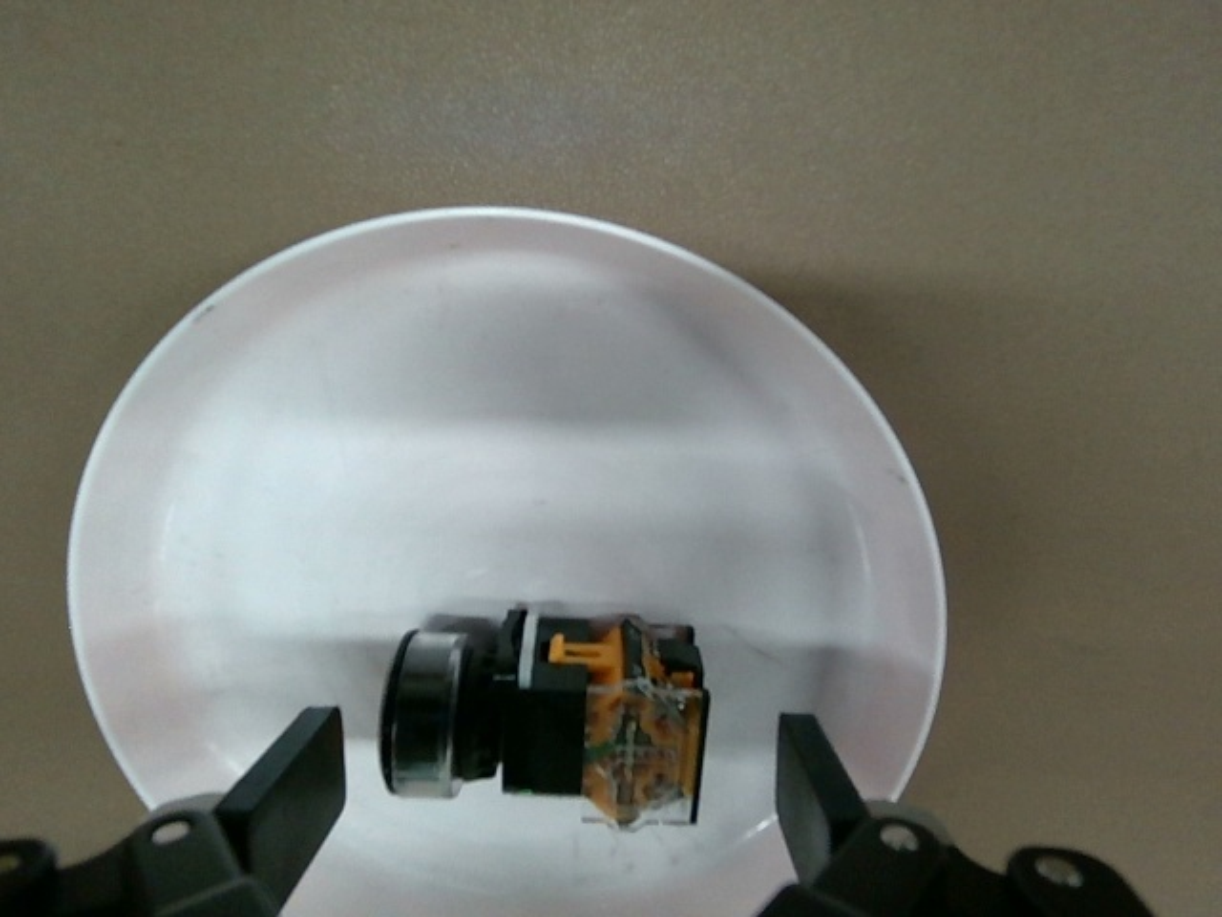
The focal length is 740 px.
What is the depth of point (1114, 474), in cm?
16.1
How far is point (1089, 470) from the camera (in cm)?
16.1
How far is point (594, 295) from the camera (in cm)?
14.9
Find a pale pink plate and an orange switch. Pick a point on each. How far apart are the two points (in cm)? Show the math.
Pale pink plate: at (499, 383), depth ≈ 15.7 cm
Orange switch: at (556, 726), depth ≈ 14.9 cm
Difference in the image plane ≈ 7.1 cm
Depth difference = 15.7 - 14.9 = 0.8 cm
Distance = sqrt(difference in the image plane^2 + depth difference^2) = sqrt(7.1^2 + 0.8^2) = 7.1 cm
